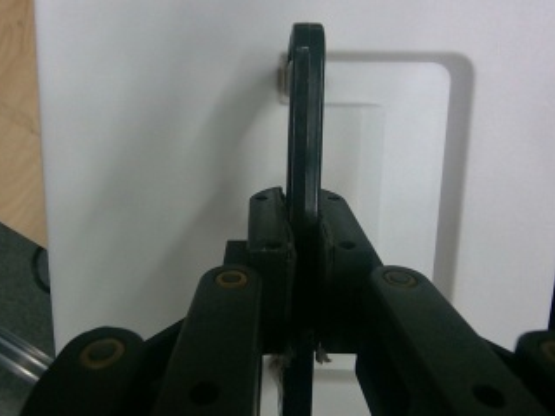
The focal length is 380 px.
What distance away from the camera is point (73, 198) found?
17.5 centimetres

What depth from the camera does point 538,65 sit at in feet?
0.550

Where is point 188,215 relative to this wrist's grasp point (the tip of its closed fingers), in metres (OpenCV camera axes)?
(-0.047, -0.004, 0.064)

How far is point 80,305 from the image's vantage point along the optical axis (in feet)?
0.602

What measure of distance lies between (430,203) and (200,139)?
112mm

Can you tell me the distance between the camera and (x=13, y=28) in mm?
272

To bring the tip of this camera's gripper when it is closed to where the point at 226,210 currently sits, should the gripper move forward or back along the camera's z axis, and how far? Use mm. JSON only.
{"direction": "forward", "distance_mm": 64}

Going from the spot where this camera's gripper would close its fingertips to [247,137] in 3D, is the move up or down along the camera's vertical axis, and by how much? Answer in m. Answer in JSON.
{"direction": "up", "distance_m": 0.040}

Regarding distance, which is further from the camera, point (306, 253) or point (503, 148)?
point (503, 148)

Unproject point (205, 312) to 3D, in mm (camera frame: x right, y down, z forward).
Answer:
(-12, 18, 64)

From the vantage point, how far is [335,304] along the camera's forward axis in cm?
8.0

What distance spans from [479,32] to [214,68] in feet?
0.381

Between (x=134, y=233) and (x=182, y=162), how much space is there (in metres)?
0.042

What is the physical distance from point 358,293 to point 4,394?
126.9cm

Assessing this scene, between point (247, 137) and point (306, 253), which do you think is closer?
point (306, 253)

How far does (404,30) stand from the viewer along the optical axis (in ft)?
0.544

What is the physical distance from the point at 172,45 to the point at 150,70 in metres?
0.015

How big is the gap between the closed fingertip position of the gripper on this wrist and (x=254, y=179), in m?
0.067

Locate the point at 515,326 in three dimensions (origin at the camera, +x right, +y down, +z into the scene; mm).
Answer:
(114, 57, 186)

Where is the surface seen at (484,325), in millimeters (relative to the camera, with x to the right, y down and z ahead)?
(100, 57, 186)

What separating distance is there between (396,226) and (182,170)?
10.4 cm

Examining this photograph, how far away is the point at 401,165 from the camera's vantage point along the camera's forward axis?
0.177 meters

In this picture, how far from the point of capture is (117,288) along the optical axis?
0.183 meters

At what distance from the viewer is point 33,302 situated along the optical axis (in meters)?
0.949
